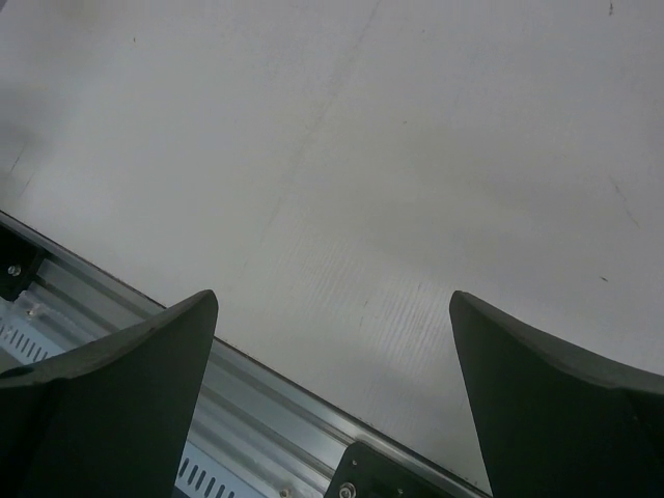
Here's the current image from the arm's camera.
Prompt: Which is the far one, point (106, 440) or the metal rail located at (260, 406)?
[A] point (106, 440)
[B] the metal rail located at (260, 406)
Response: B

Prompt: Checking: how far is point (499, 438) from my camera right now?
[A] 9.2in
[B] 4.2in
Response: B

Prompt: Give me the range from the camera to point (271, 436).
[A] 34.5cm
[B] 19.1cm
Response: A

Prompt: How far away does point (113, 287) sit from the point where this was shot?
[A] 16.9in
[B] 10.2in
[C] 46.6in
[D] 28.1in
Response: A

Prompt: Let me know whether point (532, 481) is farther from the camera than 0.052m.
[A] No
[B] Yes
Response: B

